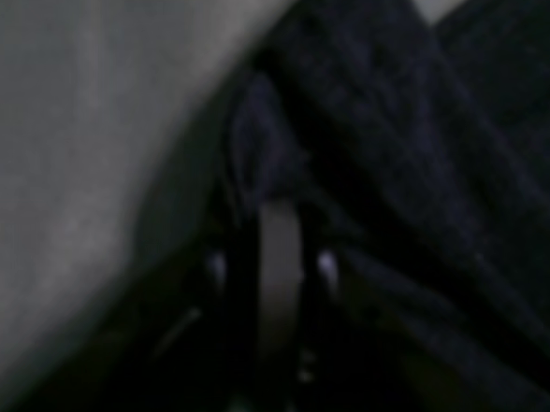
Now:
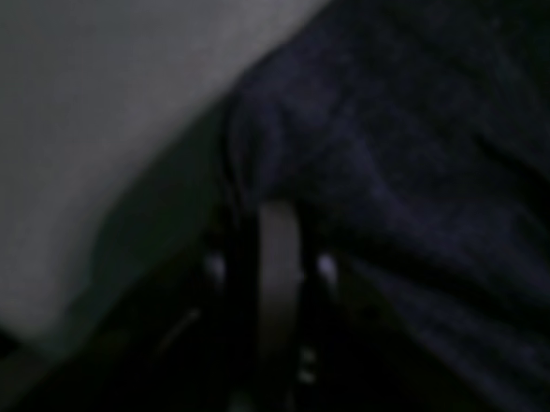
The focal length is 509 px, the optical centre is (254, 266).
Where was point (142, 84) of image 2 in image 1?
out of view
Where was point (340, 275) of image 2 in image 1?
on the gripper
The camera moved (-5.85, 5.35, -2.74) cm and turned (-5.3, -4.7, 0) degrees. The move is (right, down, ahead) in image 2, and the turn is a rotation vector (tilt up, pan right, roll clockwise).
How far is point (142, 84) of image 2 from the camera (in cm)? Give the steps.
In image 1: out of view, so can't triangulate
Depth by eye ≈ 13.9 cm
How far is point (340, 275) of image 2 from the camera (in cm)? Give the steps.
In image 1: it moves with the camera, so can't triangulate
Depth by eye ≈ 9.1 cm
